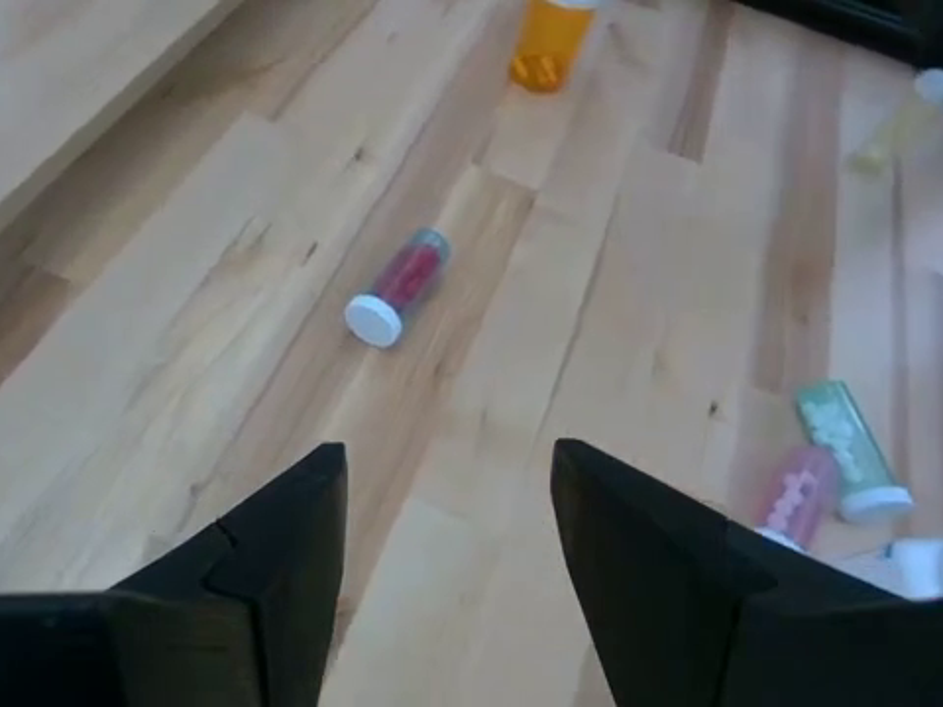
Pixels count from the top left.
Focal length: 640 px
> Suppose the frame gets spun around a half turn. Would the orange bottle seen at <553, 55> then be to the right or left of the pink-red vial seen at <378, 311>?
left
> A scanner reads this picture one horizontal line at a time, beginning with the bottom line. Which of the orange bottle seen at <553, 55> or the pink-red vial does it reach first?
the pink-red vial
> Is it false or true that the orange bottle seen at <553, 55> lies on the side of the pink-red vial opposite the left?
true
